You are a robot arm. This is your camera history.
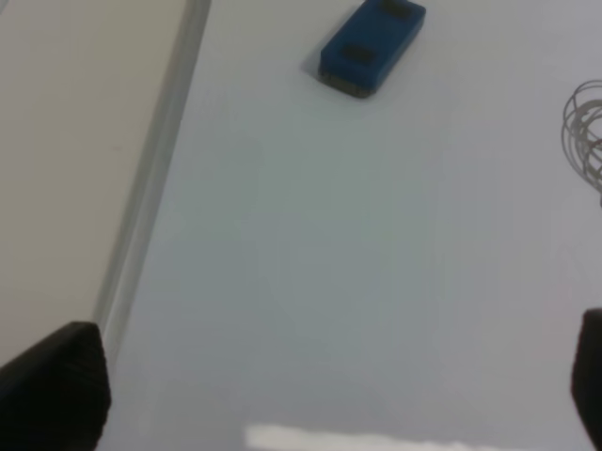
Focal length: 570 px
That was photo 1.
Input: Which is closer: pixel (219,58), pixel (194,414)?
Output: Pixel (194,414) is closer to the camera.
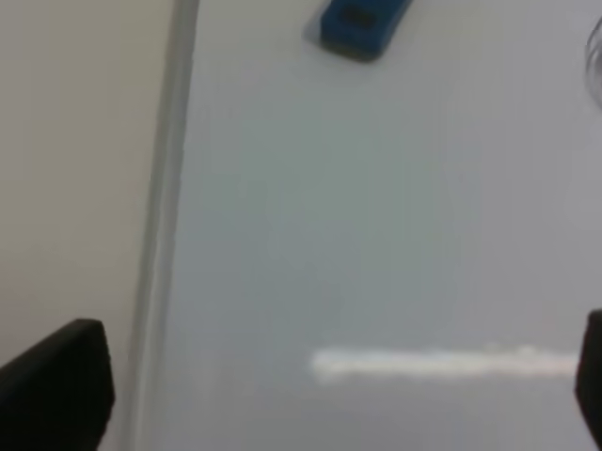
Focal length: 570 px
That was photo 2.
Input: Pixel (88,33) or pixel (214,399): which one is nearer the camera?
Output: Pretty sure it's pixel (214,399).
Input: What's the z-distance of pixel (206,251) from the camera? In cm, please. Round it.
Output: 40 centimeters, roughly.
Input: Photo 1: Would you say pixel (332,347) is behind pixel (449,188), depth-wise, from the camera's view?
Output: no
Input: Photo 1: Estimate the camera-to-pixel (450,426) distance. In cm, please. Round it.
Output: Its depth is about 35 centimeters.
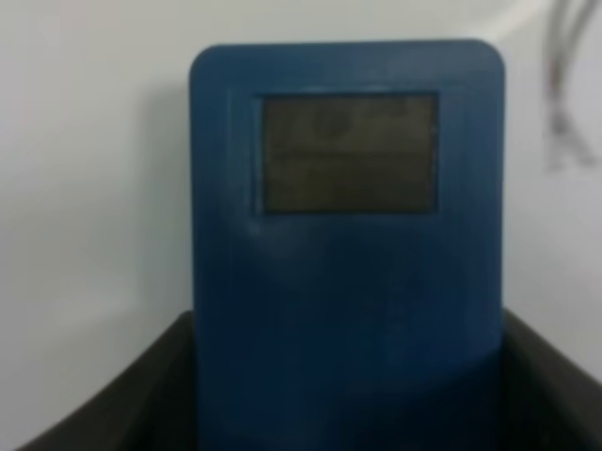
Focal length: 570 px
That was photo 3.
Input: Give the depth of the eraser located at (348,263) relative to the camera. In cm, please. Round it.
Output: 10 centimeters, roughly.
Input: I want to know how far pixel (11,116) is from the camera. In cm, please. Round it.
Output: It's 15 centimeters away.
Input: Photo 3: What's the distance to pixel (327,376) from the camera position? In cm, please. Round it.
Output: Estimated at 10 centimeters.
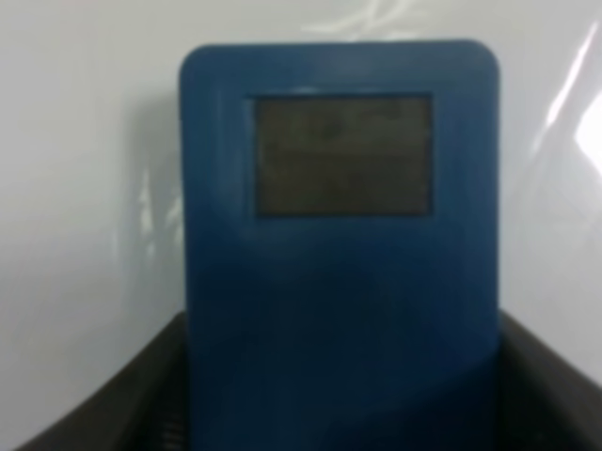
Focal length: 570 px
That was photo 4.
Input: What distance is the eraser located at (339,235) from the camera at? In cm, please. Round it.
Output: 9 centimeters, roughly.
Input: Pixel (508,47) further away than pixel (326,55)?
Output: yes
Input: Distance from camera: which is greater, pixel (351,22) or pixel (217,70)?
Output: Looks like pixel (351,22).
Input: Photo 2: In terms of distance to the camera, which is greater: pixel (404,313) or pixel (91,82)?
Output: pixel (91,82)
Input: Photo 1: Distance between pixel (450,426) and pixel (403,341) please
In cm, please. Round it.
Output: 6 centimeters or so.
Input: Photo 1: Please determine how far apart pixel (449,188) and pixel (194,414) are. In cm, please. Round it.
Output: That's roughly 24 centimeters.
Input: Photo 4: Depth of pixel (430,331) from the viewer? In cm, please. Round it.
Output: Close to 10 centimeters.
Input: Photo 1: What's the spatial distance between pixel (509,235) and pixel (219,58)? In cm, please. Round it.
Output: The distance is about 28 centimeters.
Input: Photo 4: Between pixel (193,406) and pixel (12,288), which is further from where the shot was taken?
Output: Farther: pixel (12,288)
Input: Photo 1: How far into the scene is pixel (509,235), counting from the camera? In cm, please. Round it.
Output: The camera is 42 centimeters from pixel (509,235).
